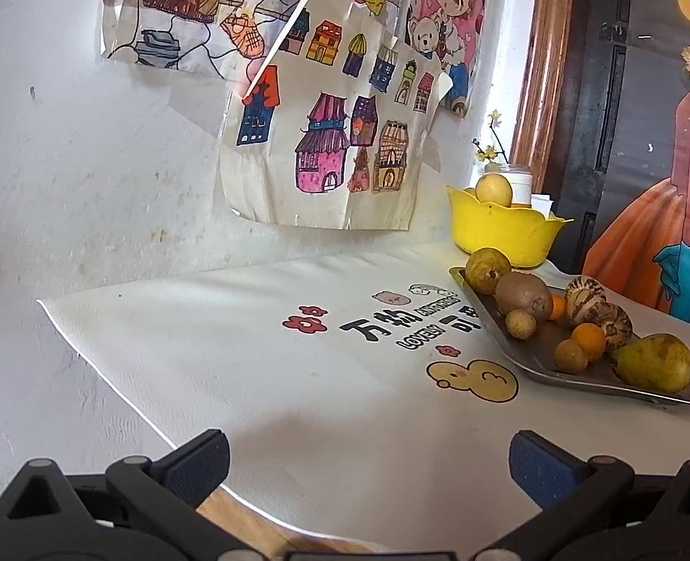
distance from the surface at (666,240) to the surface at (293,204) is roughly 841 mm
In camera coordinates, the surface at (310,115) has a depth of 437 mm.
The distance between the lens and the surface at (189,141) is 344 mm.
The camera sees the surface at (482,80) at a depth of 742 mm.
